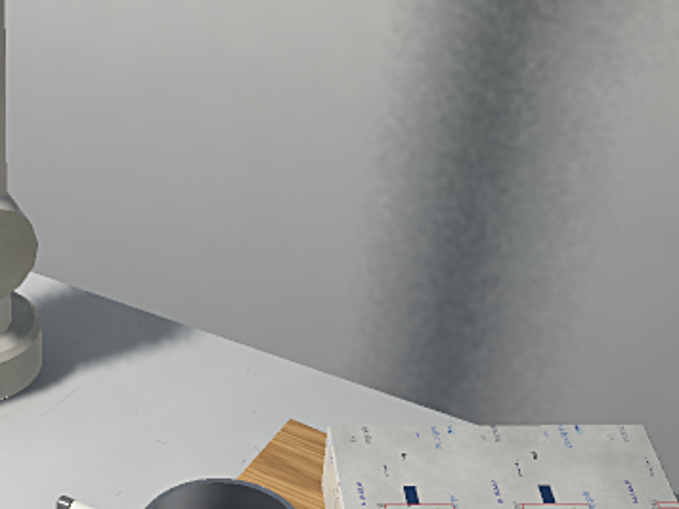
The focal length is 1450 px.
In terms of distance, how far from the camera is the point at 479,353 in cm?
115.8

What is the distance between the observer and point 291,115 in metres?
1.119

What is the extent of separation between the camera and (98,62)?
116.8cm

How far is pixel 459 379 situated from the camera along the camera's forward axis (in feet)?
3.868

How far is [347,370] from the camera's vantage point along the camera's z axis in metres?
1.222

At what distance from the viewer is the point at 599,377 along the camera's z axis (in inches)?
44.25
